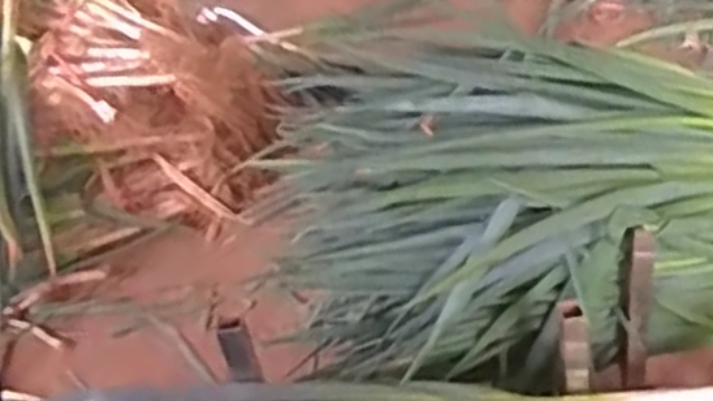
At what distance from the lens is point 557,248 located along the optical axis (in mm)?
919

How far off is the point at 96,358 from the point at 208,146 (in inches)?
17.98

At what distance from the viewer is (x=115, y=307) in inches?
60.00

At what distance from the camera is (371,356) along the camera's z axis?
1.00 m

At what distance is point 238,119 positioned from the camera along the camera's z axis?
1.75 m

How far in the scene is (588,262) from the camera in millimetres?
923

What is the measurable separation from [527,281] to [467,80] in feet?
0.83

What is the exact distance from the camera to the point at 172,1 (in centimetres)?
174.4

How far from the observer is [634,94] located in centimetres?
99.2

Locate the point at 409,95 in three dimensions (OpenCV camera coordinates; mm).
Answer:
(65, -125, 1051)

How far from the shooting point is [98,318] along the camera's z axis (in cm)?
151.5

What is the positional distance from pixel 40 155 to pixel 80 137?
0.231ft

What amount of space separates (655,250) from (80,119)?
1.10 m

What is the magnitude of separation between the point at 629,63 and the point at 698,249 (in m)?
0.24

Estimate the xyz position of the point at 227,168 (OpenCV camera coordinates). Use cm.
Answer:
(-24.0, -6.2, 175.7)

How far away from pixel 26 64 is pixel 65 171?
20.6 centimetres

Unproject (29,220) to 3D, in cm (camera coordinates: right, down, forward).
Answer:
(-54.9, 3.3, 162.1)

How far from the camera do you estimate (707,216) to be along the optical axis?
90.1 cm
